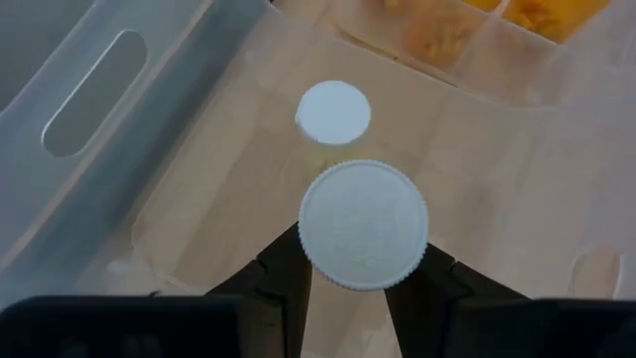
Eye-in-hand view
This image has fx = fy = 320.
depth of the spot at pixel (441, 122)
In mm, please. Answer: 186
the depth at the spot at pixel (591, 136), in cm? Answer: 18.4
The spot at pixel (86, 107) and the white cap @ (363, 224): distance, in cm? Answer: 11.5
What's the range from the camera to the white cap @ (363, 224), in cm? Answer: 6.5
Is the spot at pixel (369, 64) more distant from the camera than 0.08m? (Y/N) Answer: Y
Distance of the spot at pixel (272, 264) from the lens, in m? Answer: 0.073
